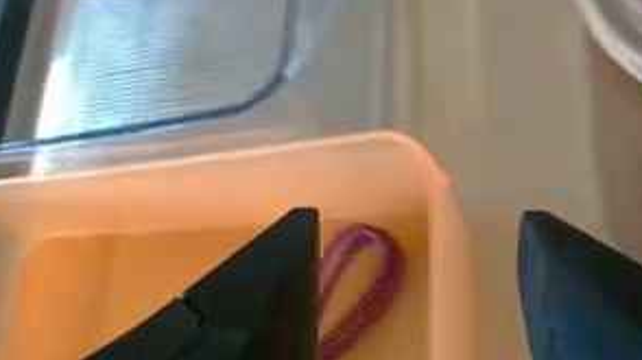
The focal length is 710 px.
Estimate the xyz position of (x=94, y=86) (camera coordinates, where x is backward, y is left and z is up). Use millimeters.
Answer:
(-388, 122, 51)

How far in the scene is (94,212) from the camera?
32.8 centimetres

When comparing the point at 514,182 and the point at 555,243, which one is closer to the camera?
the point at 555,243

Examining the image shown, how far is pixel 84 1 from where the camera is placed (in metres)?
0.417

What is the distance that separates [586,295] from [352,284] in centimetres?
20.5

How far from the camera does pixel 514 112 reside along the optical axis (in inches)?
10.90

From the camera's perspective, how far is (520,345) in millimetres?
250

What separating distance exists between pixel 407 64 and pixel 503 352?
0.127 meters

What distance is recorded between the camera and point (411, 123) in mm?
297

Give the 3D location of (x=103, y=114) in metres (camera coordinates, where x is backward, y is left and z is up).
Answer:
(-0.379, 0.114, 0.035)

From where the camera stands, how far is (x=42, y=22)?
427mm

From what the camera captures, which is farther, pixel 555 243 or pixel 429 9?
pixel 429 9

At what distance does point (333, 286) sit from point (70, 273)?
0.147 metres

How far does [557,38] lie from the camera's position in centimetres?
27.7

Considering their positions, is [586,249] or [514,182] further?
[514,182]

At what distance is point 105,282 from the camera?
0.346 metres

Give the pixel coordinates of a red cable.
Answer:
[354, 282]

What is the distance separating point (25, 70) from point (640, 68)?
335mm
